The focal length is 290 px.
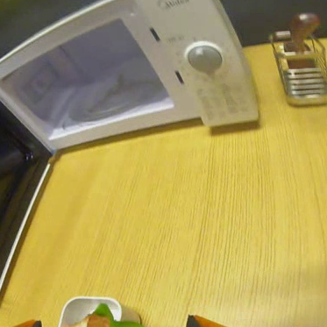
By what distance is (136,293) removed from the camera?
258 mm

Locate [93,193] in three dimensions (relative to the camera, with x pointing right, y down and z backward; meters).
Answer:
(-0.103, 0.049, -0.403)

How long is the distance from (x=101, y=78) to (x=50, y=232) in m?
0.313

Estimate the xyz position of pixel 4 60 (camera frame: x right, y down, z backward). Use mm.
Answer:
(-228, -192, -356)

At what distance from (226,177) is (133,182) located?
129mm

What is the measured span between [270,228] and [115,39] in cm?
34.4

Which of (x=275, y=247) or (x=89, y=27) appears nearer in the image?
(x=275, y=247)

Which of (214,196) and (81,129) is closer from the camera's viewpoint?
(214,196)

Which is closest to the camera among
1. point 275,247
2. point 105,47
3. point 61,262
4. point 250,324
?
point 250,324

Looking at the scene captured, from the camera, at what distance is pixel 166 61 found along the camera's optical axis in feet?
1.186

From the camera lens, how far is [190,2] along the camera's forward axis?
0.879ft

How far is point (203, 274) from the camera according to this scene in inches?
9.98

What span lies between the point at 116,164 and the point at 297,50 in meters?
0.339

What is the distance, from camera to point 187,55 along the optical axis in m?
0.325

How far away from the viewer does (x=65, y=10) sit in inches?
23.97

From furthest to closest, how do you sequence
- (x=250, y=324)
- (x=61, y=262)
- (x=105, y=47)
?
(x=105, y=47)
(x=61, y=262)
(x=250, y=324)

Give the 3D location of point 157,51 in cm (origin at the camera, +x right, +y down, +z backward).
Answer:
(-0.2, -17.0, -34.9)

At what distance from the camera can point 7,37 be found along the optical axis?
0.673 metres

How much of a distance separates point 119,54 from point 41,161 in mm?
254

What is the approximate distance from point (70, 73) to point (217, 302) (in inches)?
18.08

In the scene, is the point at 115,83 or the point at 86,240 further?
the point at 115,83

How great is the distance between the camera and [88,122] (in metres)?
0.480

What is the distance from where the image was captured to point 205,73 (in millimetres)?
339
